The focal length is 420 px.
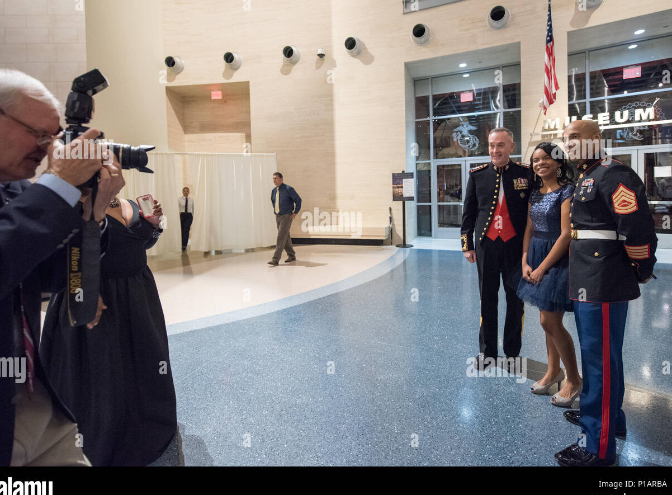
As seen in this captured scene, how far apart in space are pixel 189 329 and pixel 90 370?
2477mm

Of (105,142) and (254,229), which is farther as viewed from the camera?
(254,229)

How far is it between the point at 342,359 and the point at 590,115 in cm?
1014

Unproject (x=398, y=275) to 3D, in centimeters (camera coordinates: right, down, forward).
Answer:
(110, 49, 736)

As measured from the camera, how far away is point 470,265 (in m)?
8.11

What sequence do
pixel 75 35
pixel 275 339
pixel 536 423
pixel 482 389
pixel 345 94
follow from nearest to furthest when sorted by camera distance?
pixel 536 423, pixel 482 389, pixel 275 339, pixel 75 35, pixel 345 94

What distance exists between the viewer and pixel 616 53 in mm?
10299

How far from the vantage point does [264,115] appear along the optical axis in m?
13.0

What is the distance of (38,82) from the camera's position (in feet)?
3.36

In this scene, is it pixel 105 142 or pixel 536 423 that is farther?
pixel 536 423

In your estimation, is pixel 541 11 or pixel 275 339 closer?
pixel 275 339

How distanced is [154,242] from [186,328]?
7.64ft

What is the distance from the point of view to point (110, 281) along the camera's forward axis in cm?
215

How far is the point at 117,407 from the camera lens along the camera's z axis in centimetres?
209

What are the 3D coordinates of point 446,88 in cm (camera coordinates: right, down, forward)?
(331, -477, 1253)

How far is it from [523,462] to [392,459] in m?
0.65

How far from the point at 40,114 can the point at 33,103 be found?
3cm

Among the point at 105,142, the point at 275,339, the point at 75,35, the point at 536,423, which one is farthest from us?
the point at 75,35

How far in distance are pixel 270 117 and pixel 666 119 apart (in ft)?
33.6

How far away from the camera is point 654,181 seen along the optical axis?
9812 millimetres

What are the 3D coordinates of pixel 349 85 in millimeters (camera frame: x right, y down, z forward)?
(403, -4779, 12308)

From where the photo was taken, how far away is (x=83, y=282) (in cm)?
114

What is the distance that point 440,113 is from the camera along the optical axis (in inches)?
500
